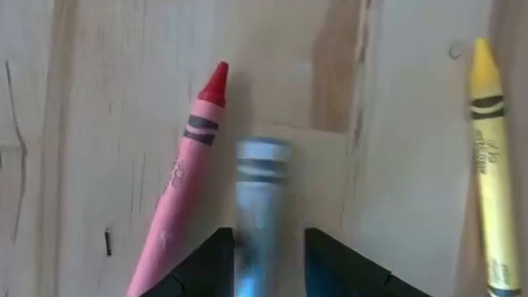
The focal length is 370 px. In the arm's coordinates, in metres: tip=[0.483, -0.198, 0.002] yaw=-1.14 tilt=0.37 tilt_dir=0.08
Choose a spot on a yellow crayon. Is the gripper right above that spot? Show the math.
Yellow crayon: at (487, 99)
Spot straight below the gripper: (271, 246)
Gap right in the picture: about 0.067 m
Gap up in the picture: about 0.044 m
Picture right, in the arm's axes = (cos(yaw), sin(yaw)) = (cos(-1.14), sin(-1.14)) = (0.418, -0.909)
Picture up, in the arm's axes = (-sin(yaw), cos(yaw)) = (0.909, 0.418)
Move = gap right * picture right + gap up * picture up = 0.067 * (0.418, -0.909) + 0.044 * (0.909, 0.418) = (0.068, -0.043) m
Target = tip + move = (0.483, -0.198) + (0.068, -0.043) = (0.551, -0.241) m
Length of the move = sqrt(0.068^2 + (-0.043)^2) = 0.080 m
Lined up (within 0.02 m)? 0.080 >= 0.02, so no
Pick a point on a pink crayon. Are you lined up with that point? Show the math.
Pink crayon: at (160, 254)
Spot straight below the gripper: (271, 246)
Gap right in the picture: about -0.033 m
Gap up in the picture: about -0.002 m
Picture right, in the arm's axes = (cos(yaw), sin(yaw)) = (cos(-1.14), sin(-1.14)) = (0.418, -0.909)
Picture up, in the arm's axes = (-sin(yaw), cos(yaw)) = (0.909, 0.418)
Move = gap right * picture right + gap up * picture up = -0.033 * (0.418, -0.909) + (-0.002) * (0.909, 0.418) = (-0.016, 0.029) m
Target = tip + move = (0.483, -0.198) + (-0.016, 0.029) = (0.467, -0.169) m
Length of the move = sqrt((-0.016)^2 + 0.029^2) = 0.033 m
Lined up (within 0.02 m)? 0.033 >= 0.02, so no
